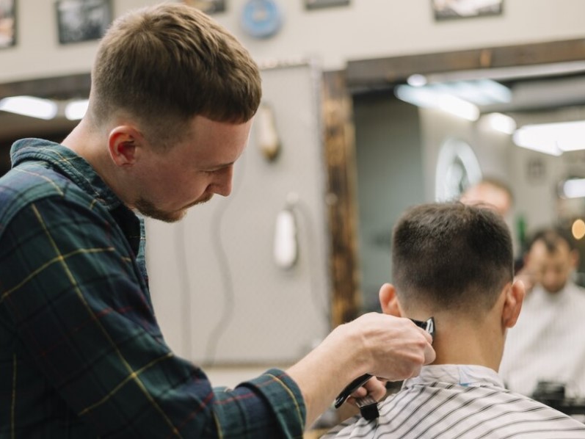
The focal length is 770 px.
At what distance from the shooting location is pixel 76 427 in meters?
1.03

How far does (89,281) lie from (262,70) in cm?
334

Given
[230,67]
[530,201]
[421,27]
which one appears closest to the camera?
[230,67]

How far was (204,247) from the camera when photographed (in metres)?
4.31

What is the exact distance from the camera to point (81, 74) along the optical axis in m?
4.41

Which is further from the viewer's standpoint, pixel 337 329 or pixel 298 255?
pixel 298 255

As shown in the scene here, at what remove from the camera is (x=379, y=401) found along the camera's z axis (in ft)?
5.29

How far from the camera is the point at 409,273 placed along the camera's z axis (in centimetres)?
169

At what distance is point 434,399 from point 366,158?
15.1 feet

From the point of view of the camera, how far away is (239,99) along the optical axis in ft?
3.69

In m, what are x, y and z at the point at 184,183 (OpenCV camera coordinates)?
(-0.17, -0.06, 1.19)

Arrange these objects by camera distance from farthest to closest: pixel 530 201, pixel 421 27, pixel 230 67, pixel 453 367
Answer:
pixel 530 201 → pixel 421 27 → pixel 453 367 → pixel 230 67

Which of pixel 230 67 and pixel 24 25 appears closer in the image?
pixel 230 67

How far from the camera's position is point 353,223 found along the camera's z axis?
4.04m

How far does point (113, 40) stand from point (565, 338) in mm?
3572

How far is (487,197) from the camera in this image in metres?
4.27

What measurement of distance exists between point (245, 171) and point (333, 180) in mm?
518

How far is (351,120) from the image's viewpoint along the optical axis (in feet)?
13.5

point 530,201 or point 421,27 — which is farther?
point 530,201

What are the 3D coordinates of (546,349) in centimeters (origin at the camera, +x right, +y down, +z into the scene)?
(135, 69, 411)

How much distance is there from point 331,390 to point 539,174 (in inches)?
305

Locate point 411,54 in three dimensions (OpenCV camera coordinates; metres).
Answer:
(0.62, -0.86, 3.99)

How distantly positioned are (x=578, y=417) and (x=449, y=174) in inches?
173
